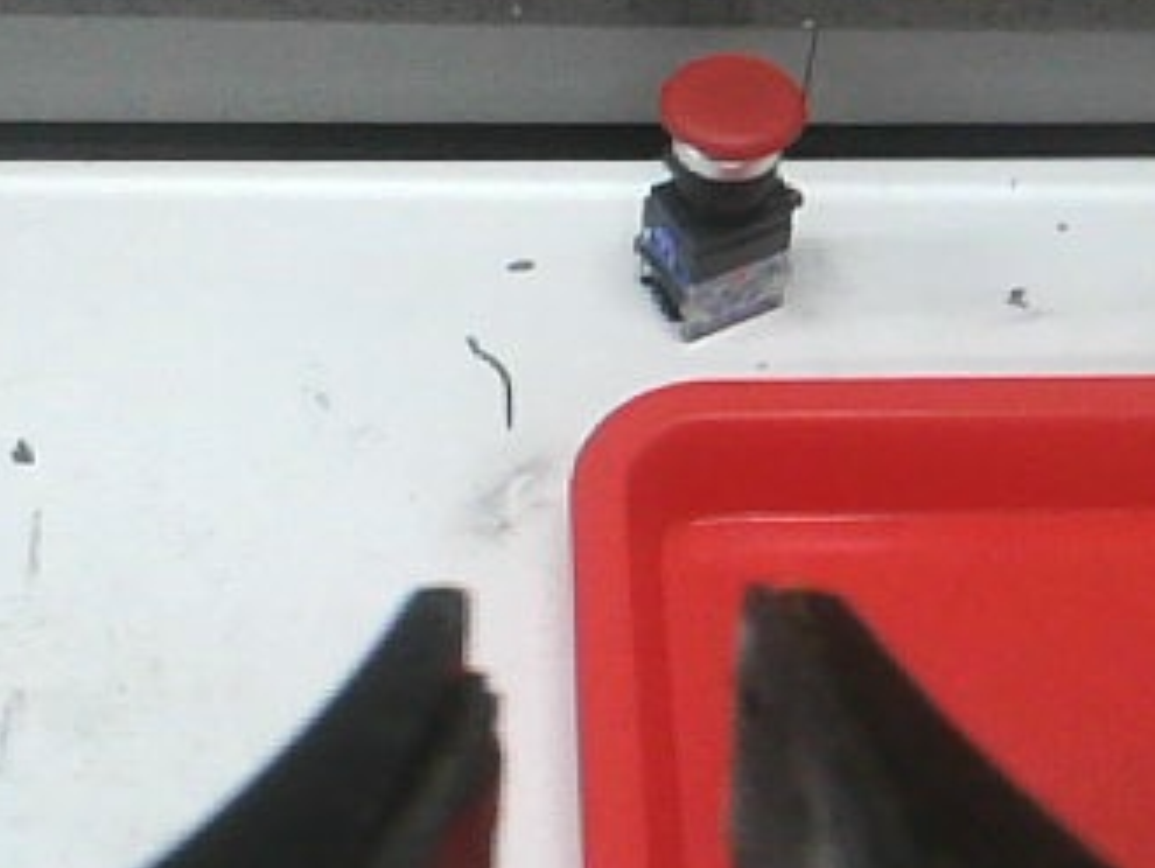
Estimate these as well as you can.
the red button_width - 3.7 centimeters
the red button depth (from camera) - 44.2 centimeters
